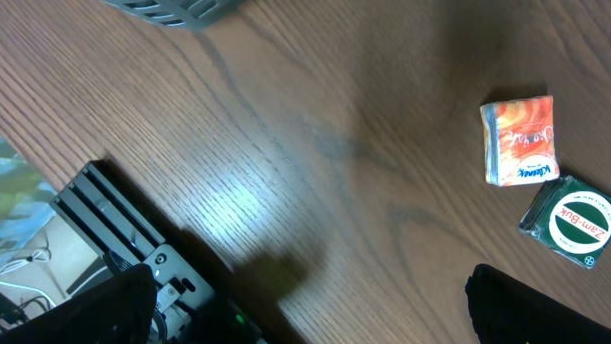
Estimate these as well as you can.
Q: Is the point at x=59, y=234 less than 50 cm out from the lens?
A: Yes
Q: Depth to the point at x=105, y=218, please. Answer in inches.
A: 12.2 in from the camera.
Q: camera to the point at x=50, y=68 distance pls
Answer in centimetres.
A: Estimated at 31.9 cm.
